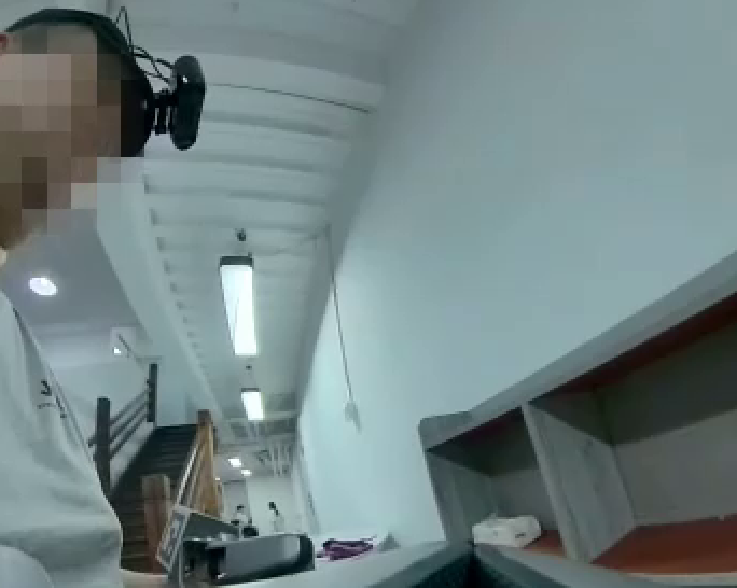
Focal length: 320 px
- how far the tissue pack near (505, 528) from point (382, 444)
- 855 mm
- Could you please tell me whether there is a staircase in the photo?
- Yes, there is.
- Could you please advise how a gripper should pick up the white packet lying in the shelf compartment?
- Grip it gently by its sides so that the soft-looking packet isn't crushed.
- What's the distance to point (406, 132) from the camera position?
- 1107 mm
- Check whether the distance from the camera to the tissue pack near (505, 528) is below 580 mm. Yes or no?
- yes
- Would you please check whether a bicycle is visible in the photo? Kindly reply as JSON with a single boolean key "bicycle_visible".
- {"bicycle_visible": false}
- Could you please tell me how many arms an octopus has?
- An octopus has eight arms.
